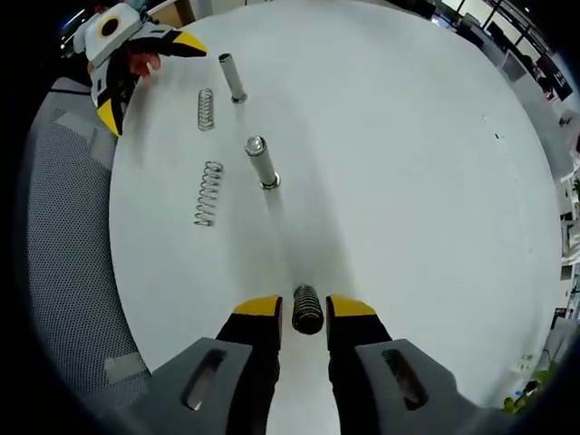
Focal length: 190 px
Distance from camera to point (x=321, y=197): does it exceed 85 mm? yes
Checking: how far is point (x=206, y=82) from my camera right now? approximately 178 mm
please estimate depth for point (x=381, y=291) approximately 134 mm
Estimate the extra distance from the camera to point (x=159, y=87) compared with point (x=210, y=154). approximately 26 mm
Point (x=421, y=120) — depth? approximately 168 mm
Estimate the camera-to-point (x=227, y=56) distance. approximately 110 mm
